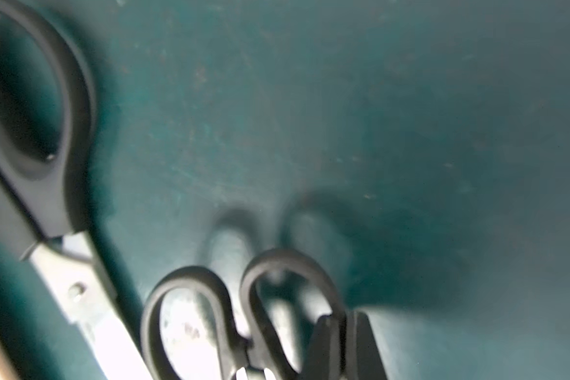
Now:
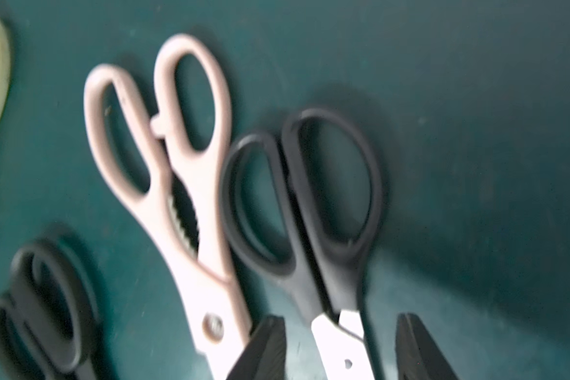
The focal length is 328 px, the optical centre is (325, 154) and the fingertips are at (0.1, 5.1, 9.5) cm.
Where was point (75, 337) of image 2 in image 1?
out of view
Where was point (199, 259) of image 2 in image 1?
out of view
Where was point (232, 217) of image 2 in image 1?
out of view
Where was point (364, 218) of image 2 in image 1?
[61, 127]
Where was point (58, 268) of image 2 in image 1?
out of view
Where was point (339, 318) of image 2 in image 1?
[62, 244]
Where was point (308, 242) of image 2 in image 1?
out of view
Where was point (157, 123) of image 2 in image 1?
out of view
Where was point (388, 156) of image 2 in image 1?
[89, 47]
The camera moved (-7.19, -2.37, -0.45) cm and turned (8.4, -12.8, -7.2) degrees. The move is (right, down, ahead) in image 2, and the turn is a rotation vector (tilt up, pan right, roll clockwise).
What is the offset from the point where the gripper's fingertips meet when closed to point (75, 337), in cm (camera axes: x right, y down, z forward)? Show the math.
Same point in image 1: out of view, so can't triangulate
Depth by eye ~ 16.4 cm
Right of the camera ~ -12.6 cm
Down from the camera ~ 8.6 cm
From the fingertips = (right, down, depth) - fingertips = (-12.6, 8.6, 16.4) - (0.1, 5.1, 9.5) = (-12.7, 3.5, 6.9) cm
If I closed now, would that point be between the fingertips? no
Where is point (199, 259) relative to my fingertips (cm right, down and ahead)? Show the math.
Same point in image 1: out of view, so can't triangulate
Depth by eye ~ 14.5 cm
Right of the camera ~ -5.6 cm
Down from the camera ~ 4.4 cm
From the fingertips = (right, down, depth) - fingertips = (-5.6, 4.4, 14.5) - (0.1, 5.1, 9.5) = (-5.7, -0.7, 5.0) cm
If I closed now, would that point be between the fingertips? no
